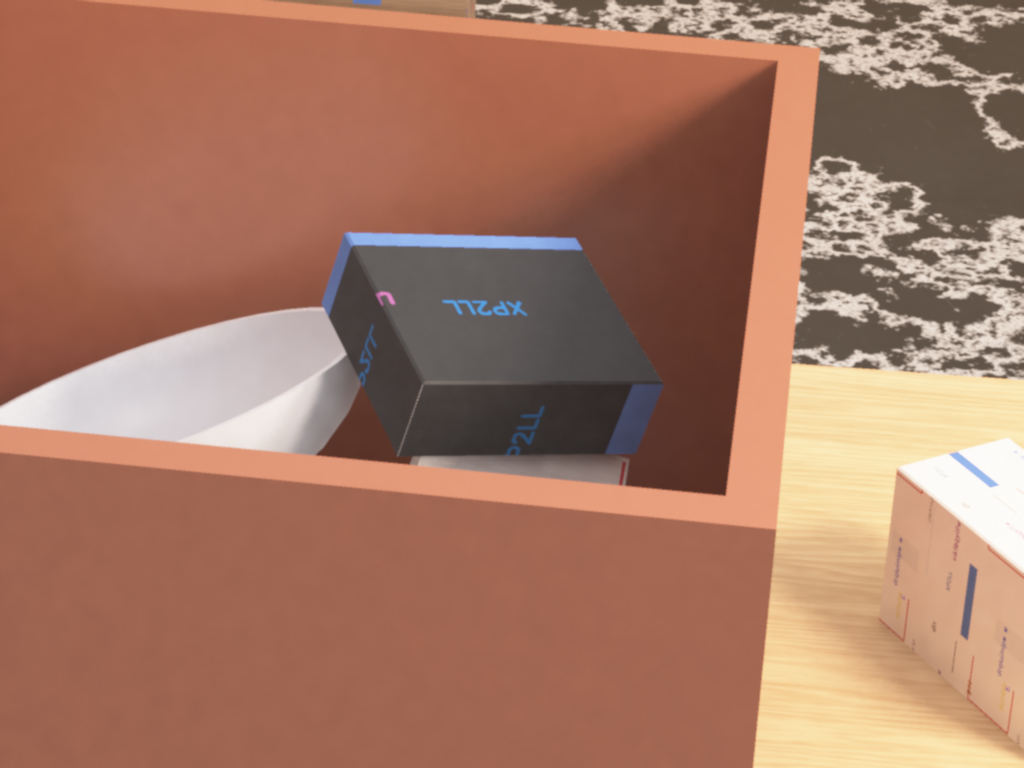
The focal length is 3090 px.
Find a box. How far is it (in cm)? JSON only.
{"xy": [489, 345], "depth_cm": 93.6}
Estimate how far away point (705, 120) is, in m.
1.022
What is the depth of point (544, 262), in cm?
98.2
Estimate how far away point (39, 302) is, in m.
1.088
